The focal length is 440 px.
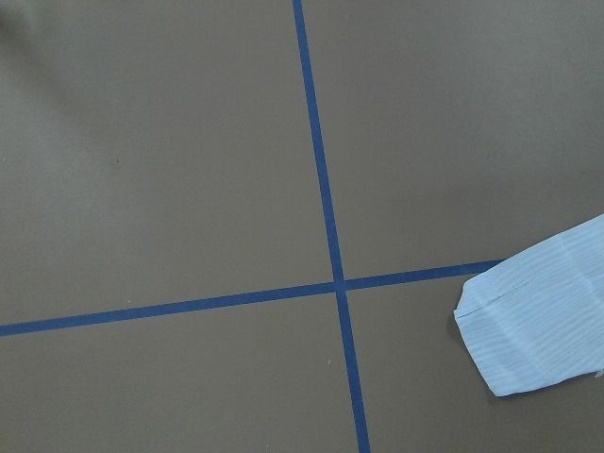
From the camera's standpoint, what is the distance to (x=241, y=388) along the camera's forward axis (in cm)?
40.2

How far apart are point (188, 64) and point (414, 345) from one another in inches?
14.86

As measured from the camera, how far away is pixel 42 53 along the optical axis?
0.496 meters

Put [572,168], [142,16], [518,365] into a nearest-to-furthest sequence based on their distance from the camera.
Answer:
1. [518,365]
2. [572,168]
3. [142,16]

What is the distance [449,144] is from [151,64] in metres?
0.334

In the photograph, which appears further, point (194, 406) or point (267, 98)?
point (267, 98)

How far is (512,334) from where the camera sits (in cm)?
40.2

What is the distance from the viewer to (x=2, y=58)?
19.53 inches

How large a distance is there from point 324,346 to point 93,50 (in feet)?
1.349

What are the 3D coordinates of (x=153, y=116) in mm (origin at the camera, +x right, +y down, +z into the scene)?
(-160, -121, 471)

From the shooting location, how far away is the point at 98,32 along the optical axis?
499 mm

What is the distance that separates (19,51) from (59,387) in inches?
14.74

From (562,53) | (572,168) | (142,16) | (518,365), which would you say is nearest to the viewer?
(518,365)

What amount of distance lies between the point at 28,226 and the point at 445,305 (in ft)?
1.386

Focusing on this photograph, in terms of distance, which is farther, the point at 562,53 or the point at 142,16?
the point at 142,16

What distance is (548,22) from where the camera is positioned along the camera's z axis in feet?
1.572

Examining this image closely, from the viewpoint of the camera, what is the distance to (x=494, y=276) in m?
0.415

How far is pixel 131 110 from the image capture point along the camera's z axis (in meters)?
0.473

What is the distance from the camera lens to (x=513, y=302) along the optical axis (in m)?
0.409

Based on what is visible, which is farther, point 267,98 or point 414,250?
point 267,98

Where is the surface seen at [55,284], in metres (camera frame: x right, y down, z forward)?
(-0.243, 0.055, 0.432)

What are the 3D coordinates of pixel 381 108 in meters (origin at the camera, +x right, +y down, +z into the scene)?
(0.083, -0.128, 0.462)

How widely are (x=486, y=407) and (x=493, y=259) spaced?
0.444 feet
